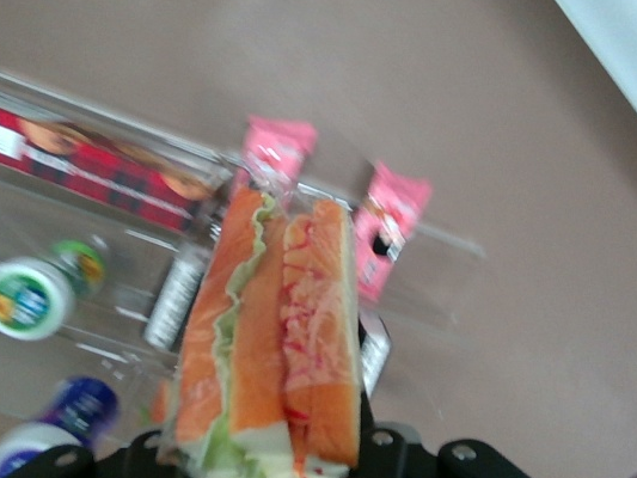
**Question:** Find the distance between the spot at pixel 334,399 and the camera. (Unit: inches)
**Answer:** Looking through the camera, the spot at pixel 334,399 is about 4.3 inches away.

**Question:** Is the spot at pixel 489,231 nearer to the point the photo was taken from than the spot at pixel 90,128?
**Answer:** no

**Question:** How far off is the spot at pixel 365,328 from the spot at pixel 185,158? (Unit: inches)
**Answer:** As the crow flies, the spot at pixel 185,158 to the spot at pixel 365,328 is 9.6 inches.

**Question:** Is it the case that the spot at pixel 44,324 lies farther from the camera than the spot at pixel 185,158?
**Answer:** no

